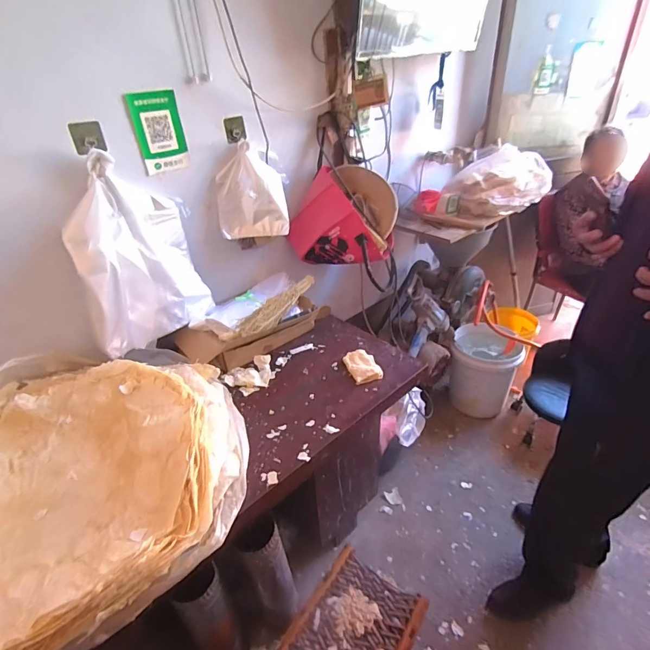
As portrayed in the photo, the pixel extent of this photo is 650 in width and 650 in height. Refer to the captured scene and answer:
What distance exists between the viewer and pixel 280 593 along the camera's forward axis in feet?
3.510

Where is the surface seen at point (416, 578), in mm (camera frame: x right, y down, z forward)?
(312, 859, 1314)

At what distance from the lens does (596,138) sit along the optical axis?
1959 millimetres

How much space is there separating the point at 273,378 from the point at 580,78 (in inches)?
80.14

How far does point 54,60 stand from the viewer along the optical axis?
0.823 meters

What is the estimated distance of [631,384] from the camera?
79.0 centimetres

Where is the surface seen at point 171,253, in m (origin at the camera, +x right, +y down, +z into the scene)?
(-0.410, -0.190, 1.032)

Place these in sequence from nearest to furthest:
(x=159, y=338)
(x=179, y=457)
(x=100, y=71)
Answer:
(x=179, y=457), (x=100, y=71), (x=159, y=338)

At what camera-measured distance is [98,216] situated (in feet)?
2.904

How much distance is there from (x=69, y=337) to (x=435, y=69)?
1.596 m

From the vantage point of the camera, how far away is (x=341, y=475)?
1155 millimetres

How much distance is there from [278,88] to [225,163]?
26.5cm

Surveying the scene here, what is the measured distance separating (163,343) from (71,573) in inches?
23.95

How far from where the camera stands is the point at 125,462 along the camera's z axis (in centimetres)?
73.8

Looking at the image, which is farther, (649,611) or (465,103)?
(465,103)

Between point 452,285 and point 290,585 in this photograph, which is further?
point 452,285

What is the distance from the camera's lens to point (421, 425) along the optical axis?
160.1 centimetres

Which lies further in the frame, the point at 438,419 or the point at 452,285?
the point at 438,419

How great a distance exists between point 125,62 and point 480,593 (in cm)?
180.2

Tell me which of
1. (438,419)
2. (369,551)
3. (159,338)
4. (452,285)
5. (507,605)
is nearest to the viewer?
(159,338)

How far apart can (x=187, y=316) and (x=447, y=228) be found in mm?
1016

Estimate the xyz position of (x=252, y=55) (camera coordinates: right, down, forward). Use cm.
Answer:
(-19.1, -70.9, 101.9)

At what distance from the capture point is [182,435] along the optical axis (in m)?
0.694
